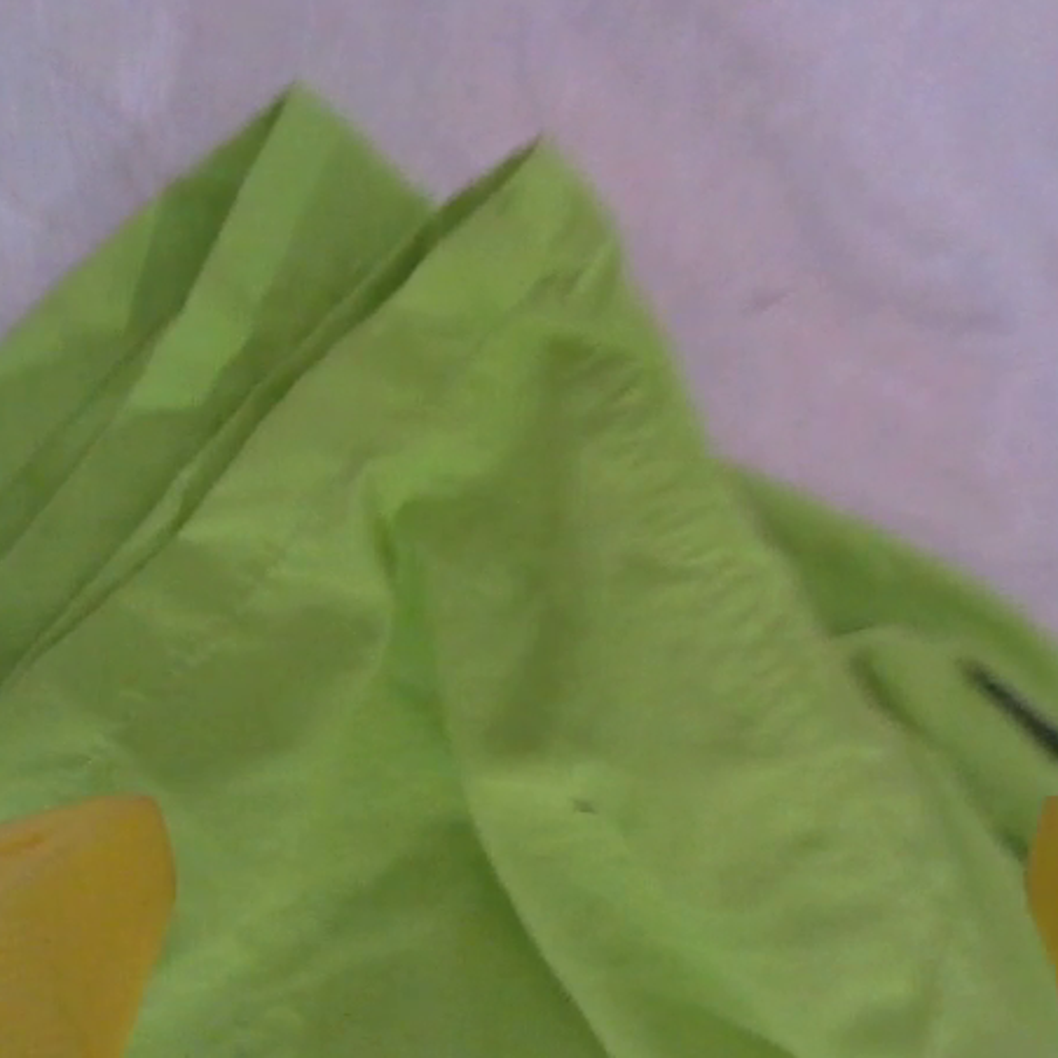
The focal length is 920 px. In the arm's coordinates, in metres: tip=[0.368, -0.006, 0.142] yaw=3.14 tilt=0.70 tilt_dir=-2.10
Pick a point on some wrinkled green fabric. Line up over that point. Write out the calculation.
Wrinkled green fabric: at (562, 708)
Spot straight below the gripper: (388, 733)
Offset right in the image ≈ 0.026 m
Offset up in the image ≈ 0.006 m
Image right, in the arm's axes = (cos(yaw), sin(yaw)) = (cos(3.14), sin(3.14)) = (-1.000, 0.002)
Image up, in the arm's axes = (-sin(yaw), cos(yaw)) = (-0.002, -1.000)
Move = offset right × image right + offset up × image up = 0.026 × (-1.000, 0.002) + 0.006 × (-0.002, -1.000) = (-0.026, -0.006) m
Goal = tip + move = (0.368, -0.006) + (-0.026, -0.006) = (0.342, -0.012) m
Length of the move = √((-0.026)² + (-0.006)²) = 0.027 m
Lined up to begin with (within 0.02 m)? 0.027 ≥ 0.02, so no
